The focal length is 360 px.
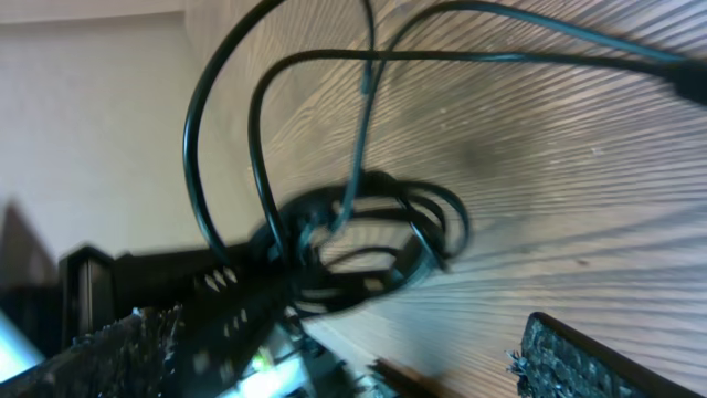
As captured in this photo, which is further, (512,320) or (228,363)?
(512,320)

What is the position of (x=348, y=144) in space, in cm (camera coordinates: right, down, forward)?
(-0.2, -5.4, 36.9)

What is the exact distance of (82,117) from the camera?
75.5cm

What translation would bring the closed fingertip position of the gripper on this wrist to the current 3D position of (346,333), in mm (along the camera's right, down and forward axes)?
(-7, 200, 522)

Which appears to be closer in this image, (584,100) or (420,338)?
(584,100)

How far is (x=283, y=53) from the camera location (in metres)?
0.428

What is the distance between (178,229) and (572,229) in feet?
2.653

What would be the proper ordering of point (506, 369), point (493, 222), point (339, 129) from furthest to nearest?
1. point (339, 129)
2. point (506, 369)
3. point (493, 222)

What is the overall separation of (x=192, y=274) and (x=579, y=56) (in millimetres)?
196

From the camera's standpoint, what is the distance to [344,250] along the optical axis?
0.482 m

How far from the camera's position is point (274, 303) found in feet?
0.519

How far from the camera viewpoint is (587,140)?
0.557ft

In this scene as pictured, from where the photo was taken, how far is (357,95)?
32.3cm

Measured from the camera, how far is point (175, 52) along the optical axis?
0.847 metres

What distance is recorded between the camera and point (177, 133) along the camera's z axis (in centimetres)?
83.7

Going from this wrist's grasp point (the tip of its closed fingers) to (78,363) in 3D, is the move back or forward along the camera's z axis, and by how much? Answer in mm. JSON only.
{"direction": "back", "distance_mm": 30}

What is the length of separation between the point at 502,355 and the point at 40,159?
88.7 cm

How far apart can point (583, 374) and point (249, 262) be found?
12.7 centimetres

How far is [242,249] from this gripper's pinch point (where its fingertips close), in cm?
8.1

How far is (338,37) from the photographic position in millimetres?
316

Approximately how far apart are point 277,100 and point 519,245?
1.236 feet

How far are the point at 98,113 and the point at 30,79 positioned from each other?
5.05 inches

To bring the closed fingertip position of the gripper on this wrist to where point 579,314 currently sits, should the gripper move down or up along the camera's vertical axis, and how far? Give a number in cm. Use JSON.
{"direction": "down", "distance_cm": 3.3}

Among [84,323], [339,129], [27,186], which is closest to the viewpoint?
[84,323]

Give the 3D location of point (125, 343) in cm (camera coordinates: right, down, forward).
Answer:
(-4.7, 3.1, 7.4)

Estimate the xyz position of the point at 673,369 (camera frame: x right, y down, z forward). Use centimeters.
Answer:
(15.7, 8.4, 17.3)
